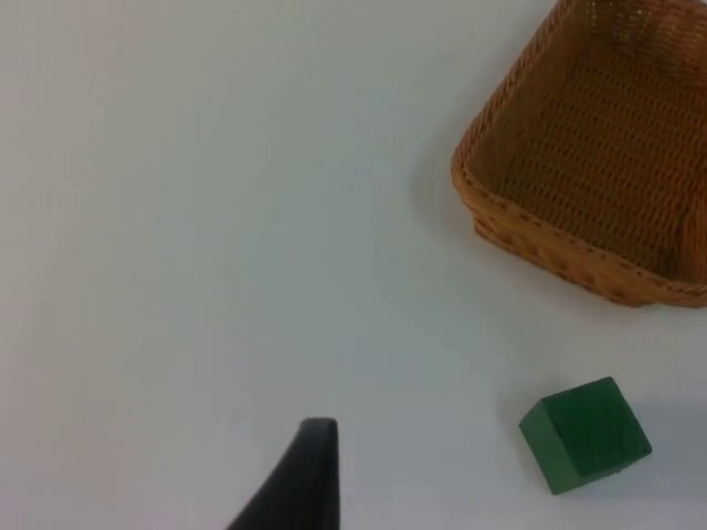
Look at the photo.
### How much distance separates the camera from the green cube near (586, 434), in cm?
The green cube near (586, 434) sits about 38.5cm away.

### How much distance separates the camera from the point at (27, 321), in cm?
The point at (27, 321) sits about 45.0cm away.

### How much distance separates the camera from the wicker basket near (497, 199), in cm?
The wicker basket near (497, 199) sits about 44.4cm away.

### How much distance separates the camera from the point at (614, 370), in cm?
The point at (614, 370) sits about 46.1cm away.

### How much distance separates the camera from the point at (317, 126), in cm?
The point at (317, 126) sits about 55.1cm away.

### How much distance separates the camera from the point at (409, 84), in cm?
The point at (409, 84) sits about 58.2cm away.

